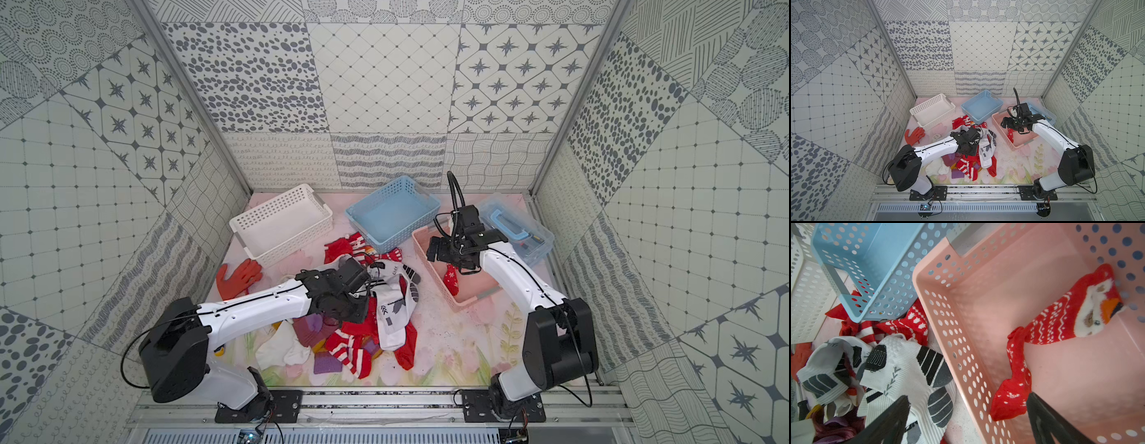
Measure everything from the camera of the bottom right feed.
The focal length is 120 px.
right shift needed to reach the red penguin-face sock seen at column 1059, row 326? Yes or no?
yes
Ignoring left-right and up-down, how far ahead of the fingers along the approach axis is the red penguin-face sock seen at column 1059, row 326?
78 mm
